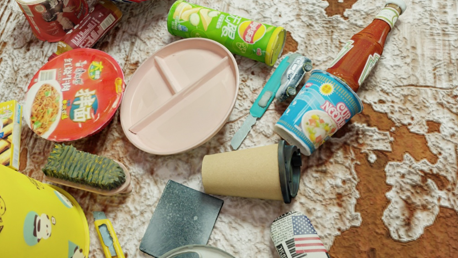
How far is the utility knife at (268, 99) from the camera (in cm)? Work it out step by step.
Edge pixels: (296, 53), (232, 149)
Real size across the view ≈ 20.0 cm
Size in the image = sqrt((296 - 232)^2 + (149 - 53)^2) = 115 px
Focal length ≈ 420 px
Distance from the camera = focal length * real size / size in the image = 420 * 20.0 / 115 = 73.0 cm
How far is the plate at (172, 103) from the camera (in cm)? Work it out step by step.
Edge pixels: (122, 98), (236, 97)
Real size across the view ≈ 19.9 cm
Size in the image = sqrt((236 - 122)^2 + (98 - 97)^2) = 114 px
Distance from the camera = focal length * real size / size in the image = 420 * 19.9 / 114 = 73.3 cm
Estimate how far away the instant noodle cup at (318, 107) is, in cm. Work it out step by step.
Edge pixels: (341, 79), (291, 144)
Real size across the view ≈ 12.8 cm
Size in the image = sqrt((341 - 291)^2 + (144 - 79)^2) = 82 px
Distance from the camera = focal length * real size / size in the image = 420 * 12.8 / 82 = 65.6 cm
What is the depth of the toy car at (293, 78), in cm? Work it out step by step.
Edge pixels: (306, 57), (278, 101)
Real size across the view ≈ 8.9 cm
Size in the image = sqrt((306 - 278)^2 + (101 - 57)^2) = 52 px
Distance from the camera = focal length * real size / size in the image = 420 * 8.9 / 52 = 71.9 cm
